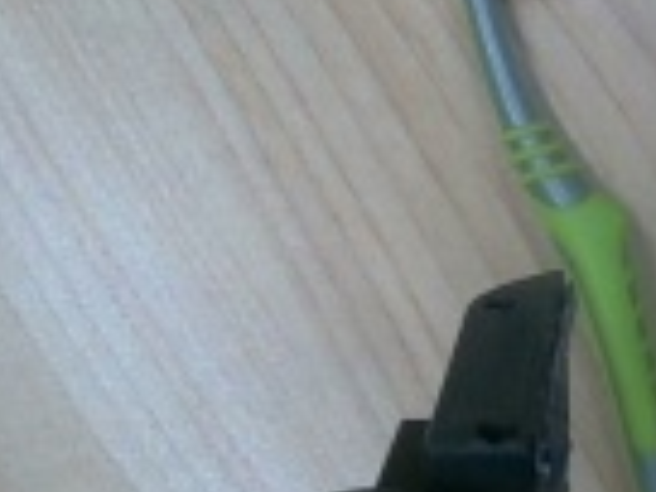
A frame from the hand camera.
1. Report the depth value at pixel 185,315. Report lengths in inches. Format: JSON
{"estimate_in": 6.6}
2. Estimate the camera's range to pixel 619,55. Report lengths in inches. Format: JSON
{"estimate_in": 6.2}
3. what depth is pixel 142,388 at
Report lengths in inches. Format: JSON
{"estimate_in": 6.5}
